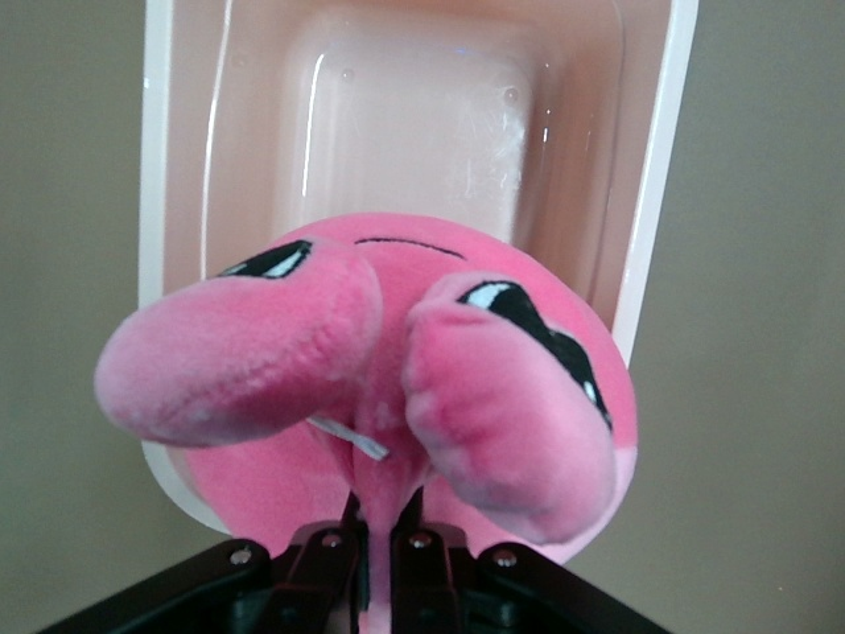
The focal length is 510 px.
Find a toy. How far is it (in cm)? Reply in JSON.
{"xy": [444, 369], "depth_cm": 11.3}
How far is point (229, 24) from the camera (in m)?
0.278
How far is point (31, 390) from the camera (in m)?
0.406
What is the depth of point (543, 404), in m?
0.106
